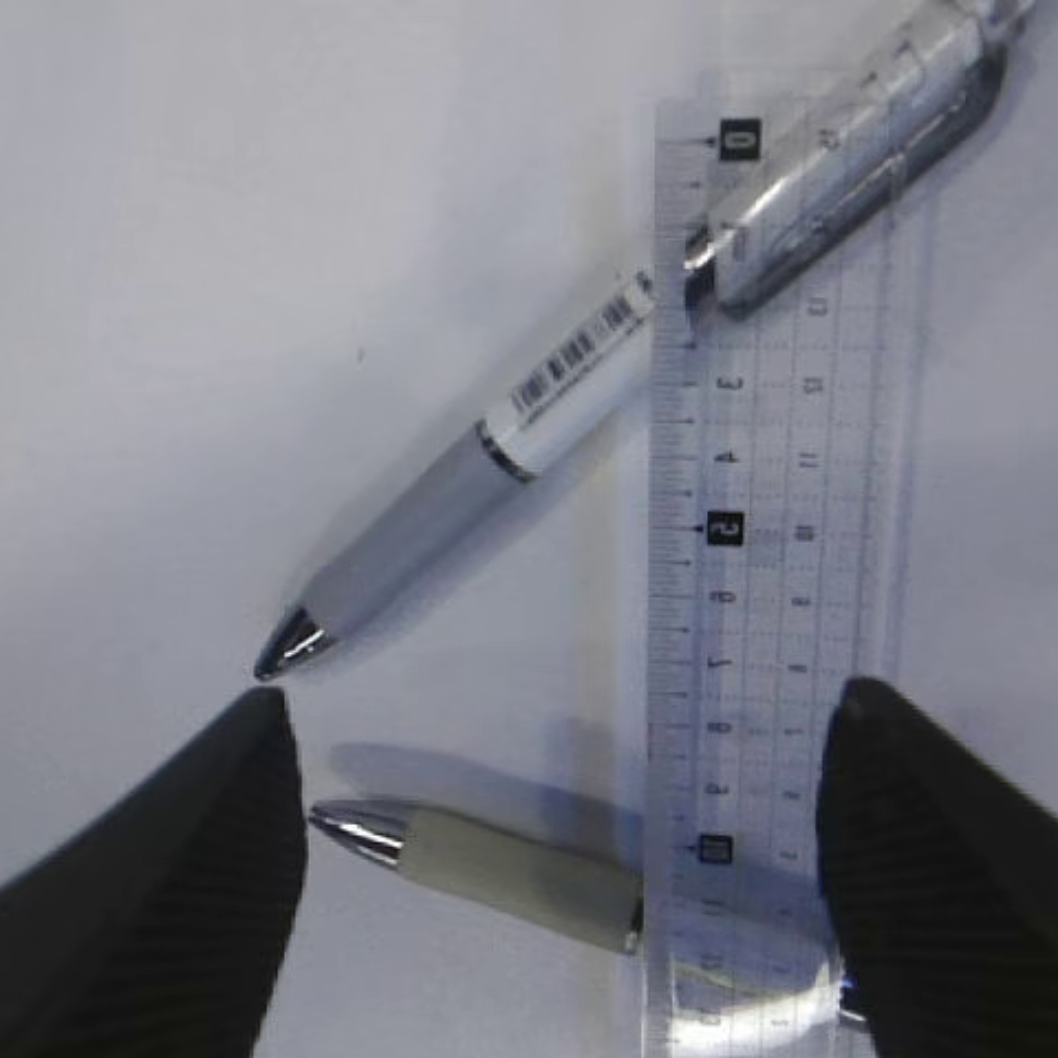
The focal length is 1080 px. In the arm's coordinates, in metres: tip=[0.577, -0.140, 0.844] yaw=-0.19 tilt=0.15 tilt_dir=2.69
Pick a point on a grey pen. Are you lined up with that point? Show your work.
Grey pen: at (472, 477)
Spot straight below the gripper: (591, 540)
Error right in the image ≈ -0.017 m
Error up in the image ≈ 0.012 m
Image right, in the arm's axes = (cos(yaw), sin(yaw)) = (cos(-0.19), sin(-0.19)) = (0.982, -0.189)
Image up, in the arm's axes = (-sin(yaw), cos(yaw)) = (0.189, 0.982)
Move = error right · image right + error up · image up = -0.017 · (0.982, -0.189) + 0.012 · (0.189, 0.982) = (-0.014, 0.015) m
New position = tip + move = (0.577, -0.140) + (-0.014, 0.015) = (0.563, -0.125) m
Length of the move = √((-0.014)² + 0.015²) = 0.021 m
Lined up (within 0.02 m)? 0.021 ≥ 0.02, so no
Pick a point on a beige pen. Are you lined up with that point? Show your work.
Beige pen: at (516, 869)
Spot straight below the gripper: (591, 540)
Error right in the image ≈ -0.010 m
Error up in the image ≈ -0.053 m
Image right, in the arm's axes = (cos(yaw), sin(yaw)) = (cos(-0.19), sin(-0.19)) = (0.982, -0.189)
Image up, in the arm's axes = (-sin(yaw), cos(yaw)) = (0.189, 0.982)
Move = error right · image right + error up · image up = -0.010 · (0.982, -0.189) + (-0.053) · (0.189, 0.982) = (-0.020, -0.050) m
New position = tip + move = (0.577, -0.140) + (-0.020, -0.050) = (0.557, -0.190) m
Length of the move = √((-0.020)² + (-0.050)²) = 0.054 m
Lined up (within 0.02 m)? 0.054 ≥ 0.02, so no
